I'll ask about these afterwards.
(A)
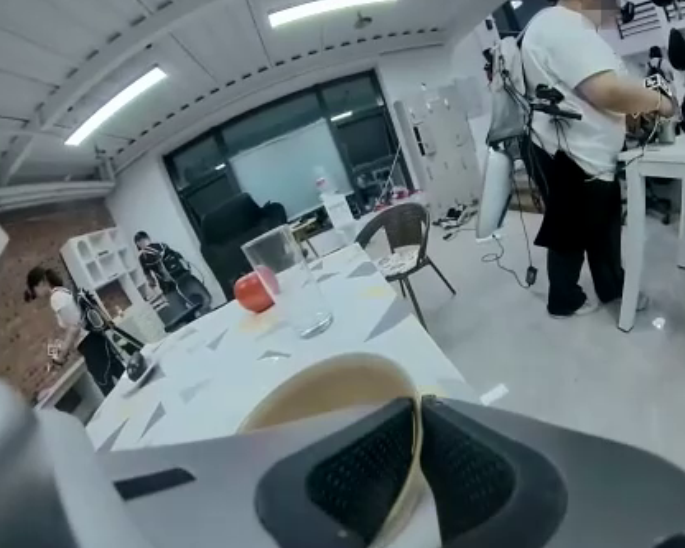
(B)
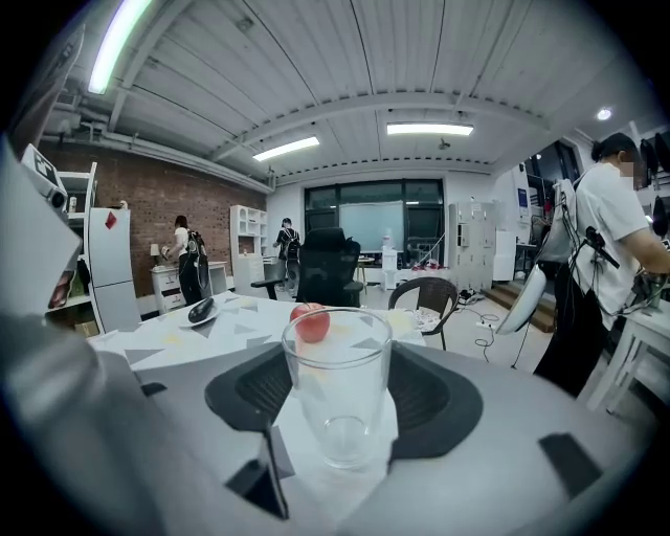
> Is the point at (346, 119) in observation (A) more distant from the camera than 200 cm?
yes
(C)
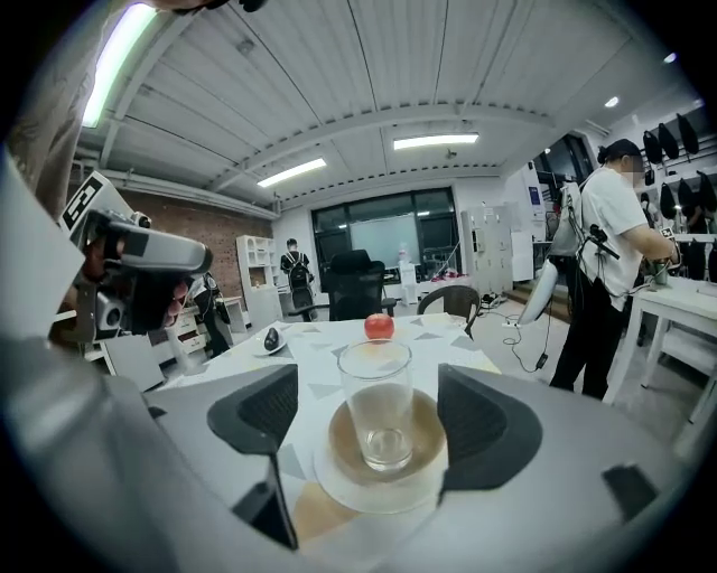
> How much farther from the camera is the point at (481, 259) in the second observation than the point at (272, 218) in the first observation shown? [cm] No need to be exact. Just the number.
115
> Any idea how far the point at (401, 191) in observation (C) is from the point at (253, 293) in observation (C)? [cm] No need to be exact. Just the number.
402
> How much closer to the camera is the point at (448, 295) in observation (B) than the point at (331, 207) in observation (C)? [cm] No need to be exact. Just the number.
309
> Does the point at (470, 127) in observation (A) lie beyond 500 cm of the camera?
no
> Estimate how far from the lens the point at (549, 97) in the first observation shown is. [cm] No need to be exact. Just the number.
48
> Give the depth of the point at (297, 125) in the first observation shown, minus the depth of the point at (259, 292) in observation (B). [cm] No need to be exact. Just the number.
55
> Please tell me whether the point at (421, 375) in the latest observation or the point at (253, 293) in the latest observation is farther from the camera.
point at (253, 293) in the latest observation
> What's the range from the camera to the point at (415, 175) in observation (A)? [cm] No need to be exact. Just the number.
365
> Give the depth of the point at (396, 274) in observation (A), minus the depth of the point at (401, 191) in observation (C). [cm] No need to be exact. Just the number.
-245
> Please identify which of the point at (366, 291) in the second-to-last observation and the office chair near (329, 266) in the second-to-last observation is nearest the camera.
office chair near (329, 266) in the second-to-last observation
